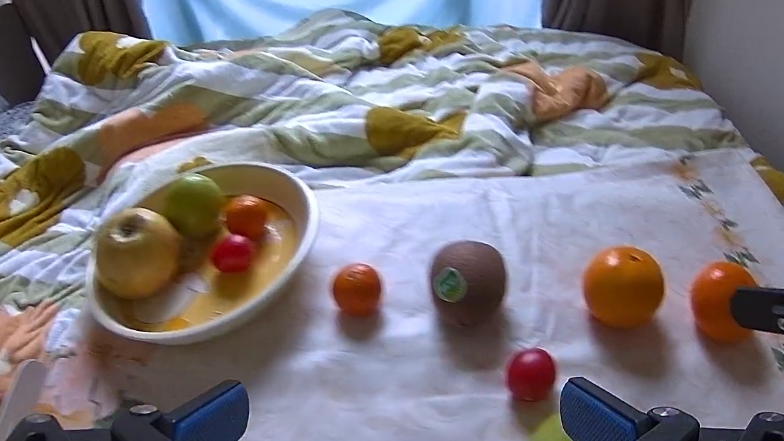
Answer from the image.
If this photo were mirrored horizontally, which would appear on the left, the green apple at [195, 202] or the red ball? The red ball.
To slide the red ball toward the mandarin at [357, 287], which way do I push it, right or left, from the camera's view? Left.
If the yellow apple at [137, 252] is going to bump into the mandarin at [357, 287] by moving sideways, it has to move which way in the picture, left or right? Right.
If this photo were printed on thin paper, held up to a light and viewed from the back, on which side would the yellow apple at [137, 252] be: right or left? Right.
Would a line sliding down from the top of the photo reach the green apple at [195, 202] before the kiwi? Yes.
